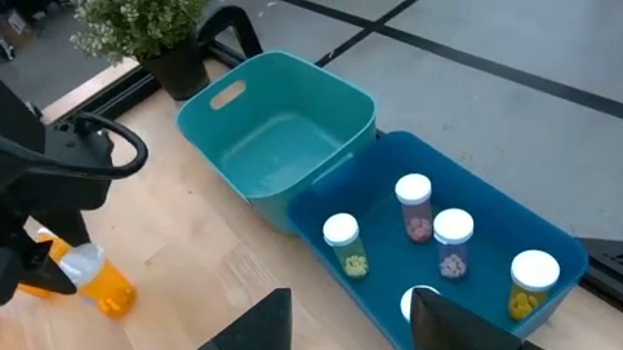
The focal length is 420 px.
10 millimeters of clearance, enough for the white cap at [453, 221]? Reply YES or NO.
NO

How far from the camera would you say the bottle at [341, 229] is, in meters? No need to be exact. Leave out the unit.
0.31

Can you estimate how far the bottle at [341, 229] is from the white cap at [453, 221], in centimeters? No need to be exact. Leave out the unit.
8

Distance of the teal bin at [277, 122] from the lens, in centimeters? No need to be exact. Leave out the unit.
51

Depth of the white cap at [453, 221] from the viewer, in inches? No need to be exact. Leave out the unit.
11

